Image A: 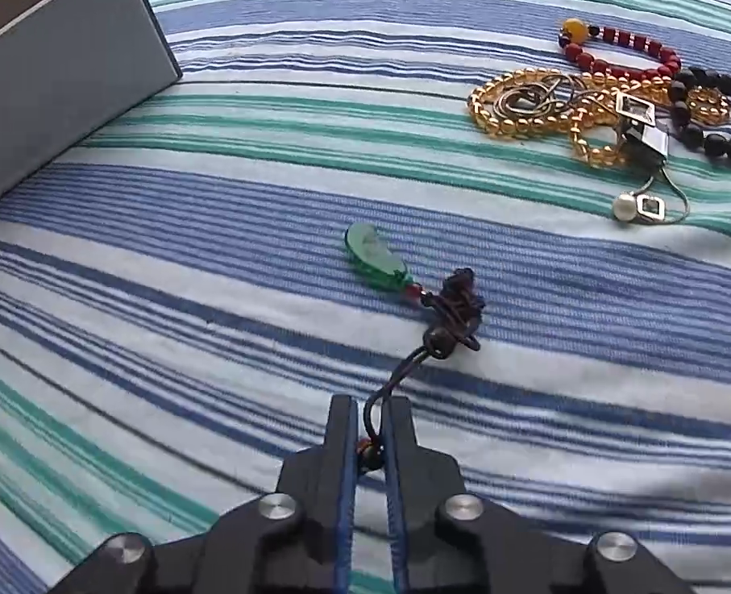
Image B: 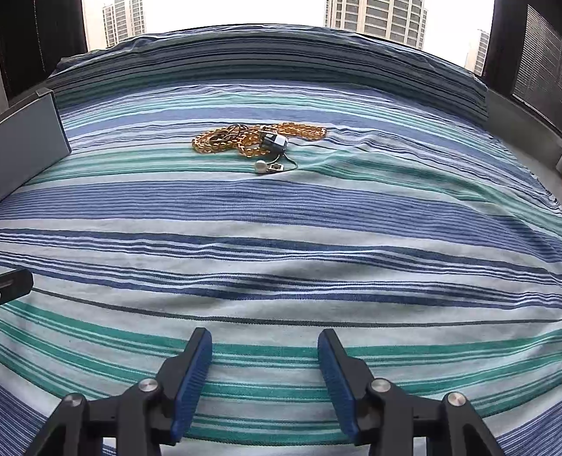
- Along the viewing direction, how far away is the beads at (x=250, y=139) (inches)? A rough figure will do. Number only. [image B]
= 10
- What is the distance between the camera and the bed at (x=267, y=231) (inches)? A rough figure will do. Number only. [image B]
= 7
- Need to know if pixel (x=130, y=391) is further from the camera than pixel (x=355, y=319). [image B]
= No.
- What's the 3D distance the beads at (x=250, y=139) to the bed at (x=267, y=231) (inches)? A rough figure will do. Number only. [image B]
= 5
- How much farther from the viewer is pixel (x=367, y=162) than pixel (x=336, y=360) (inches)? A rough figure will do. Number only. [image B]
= 6
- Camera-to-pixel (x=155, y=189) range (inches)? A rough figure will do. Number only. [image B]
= 8
